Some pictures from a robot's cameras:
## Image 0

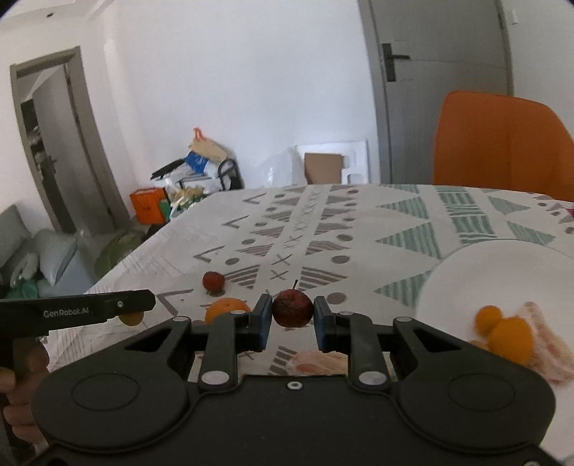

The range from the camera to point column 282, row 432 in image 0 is 1.6 inches.
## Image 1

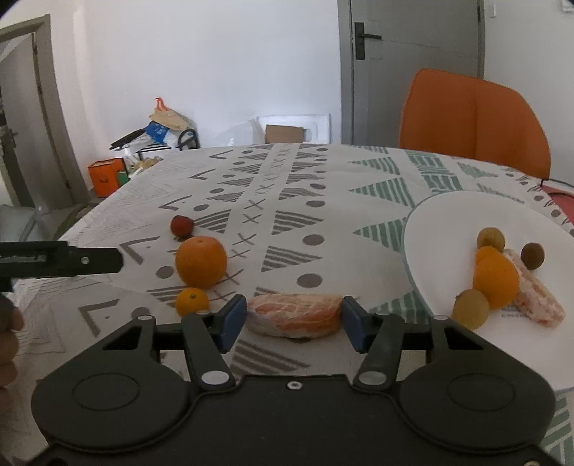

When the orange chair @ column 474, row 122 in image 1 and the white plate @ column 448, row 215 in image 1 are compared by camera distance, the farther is the orange chair.
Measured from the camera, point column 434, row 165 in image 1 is 13.9 inches away.
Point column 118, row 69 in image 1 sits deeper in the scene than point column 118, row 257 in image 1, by 49.7 inches.
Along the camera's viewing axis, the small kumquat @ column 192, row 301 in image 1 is 6.5 inches out.
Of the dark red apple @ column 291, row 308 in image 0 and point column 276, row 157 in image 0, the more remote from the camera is point column 276, row 157 in image 0.
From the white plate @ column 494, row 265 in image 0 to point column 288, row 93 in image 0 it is 62.3 inches.
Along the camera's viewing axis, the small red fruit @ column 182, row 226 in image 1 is 9.5 inches out.
